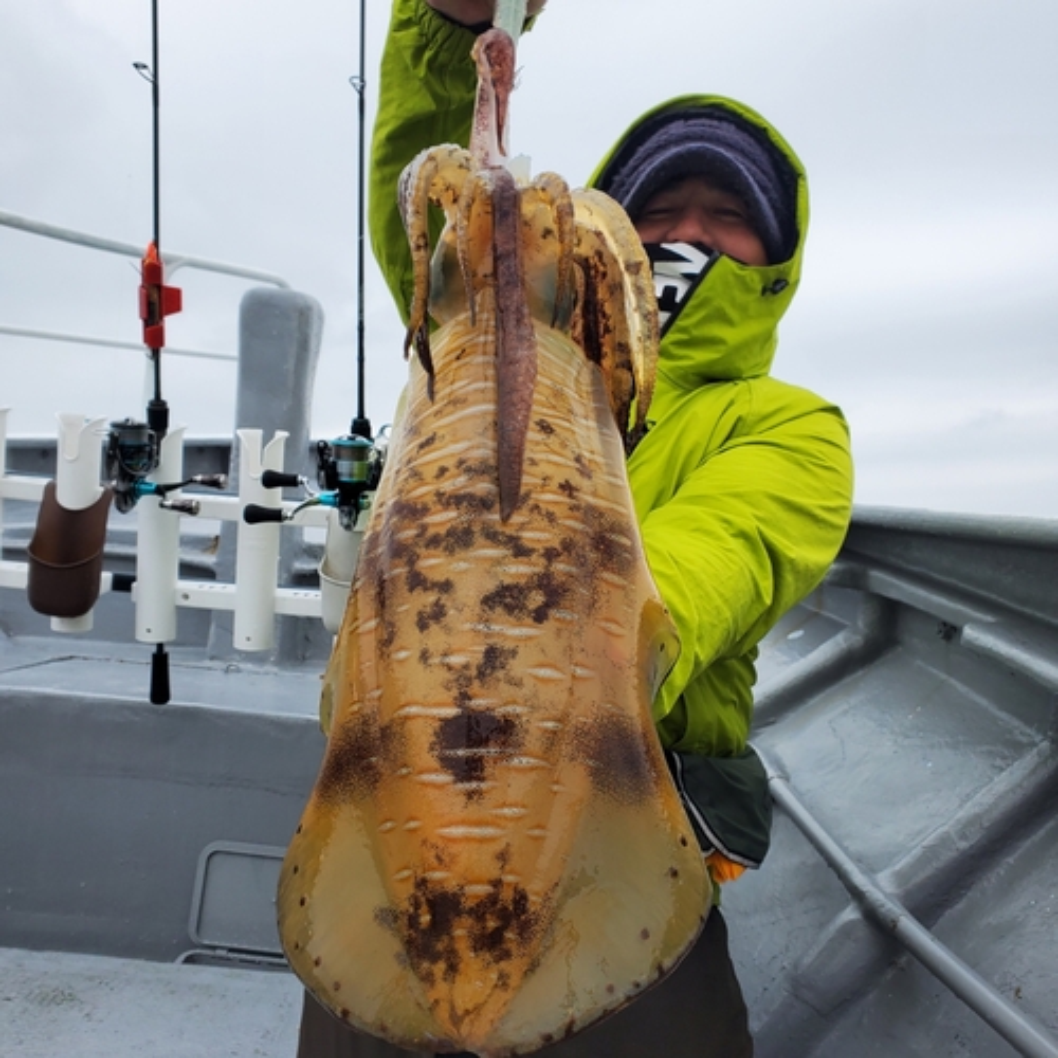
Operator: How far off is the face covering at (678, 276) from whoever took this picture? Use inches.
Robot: That's 62.0in.
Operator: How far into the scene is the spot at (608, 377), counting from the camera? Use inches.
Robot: That's 46.6in.
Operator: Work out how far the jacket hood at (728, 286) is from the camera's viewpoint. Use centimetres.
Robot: The depth is 155.9cm.
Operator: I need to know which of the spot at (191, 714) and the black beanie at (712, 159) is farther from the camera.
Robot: My answer is the spot at (191, 714).
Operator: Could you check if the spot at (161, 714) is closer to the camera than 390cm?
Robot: yes
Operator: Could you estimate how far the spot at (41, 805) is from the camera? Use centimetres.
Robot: Roughly 233.8cm.
